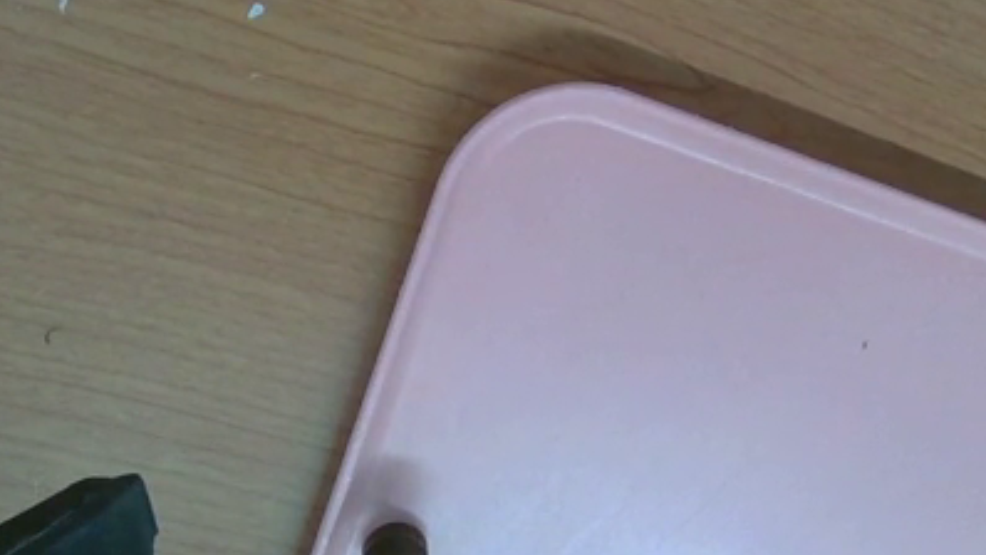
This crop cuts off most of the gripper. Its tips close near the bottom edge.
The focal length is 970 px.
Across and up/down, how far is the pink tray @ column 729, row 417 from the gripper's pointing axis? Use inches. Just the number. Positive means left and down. (-1.3, 3.6)
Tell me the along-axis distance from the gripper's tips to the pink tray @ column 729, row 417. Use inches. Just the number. 5.4
